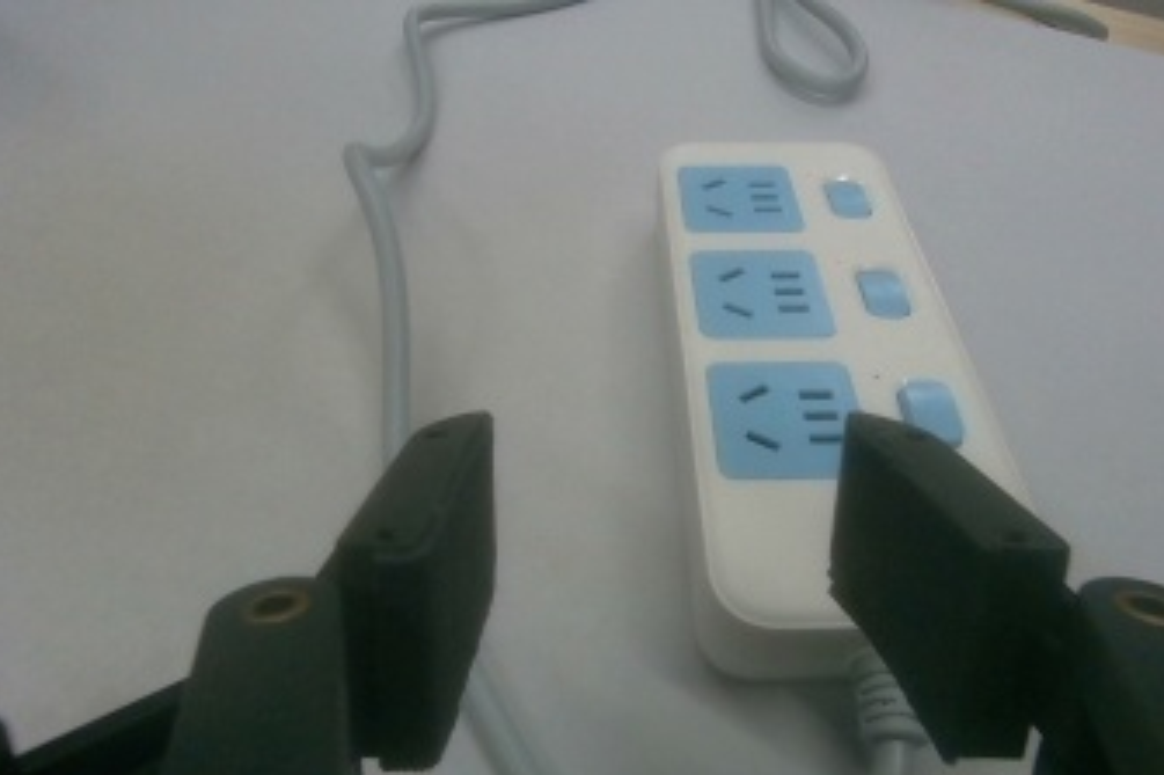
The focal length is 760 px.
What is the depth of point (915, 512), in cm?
8.1
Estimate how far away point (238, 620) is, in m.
0.07
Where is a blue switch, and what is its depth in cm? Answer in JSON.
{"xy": [925, 397], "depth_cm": 17.4}
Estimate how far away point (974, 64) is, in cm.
33.0
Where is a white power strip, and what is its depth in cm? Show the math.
Position in the image: (818, 338)
Endpoints: (685, 417), (980, 394)
Size in pixels = √((980 − 685)² + (417 − 394)²) = 296 px
Real size ≈ 7.0 cm
Distance from the camera = focal length × real size / size in pixels = 760 × 7.0 / 296 = 18.0 cm
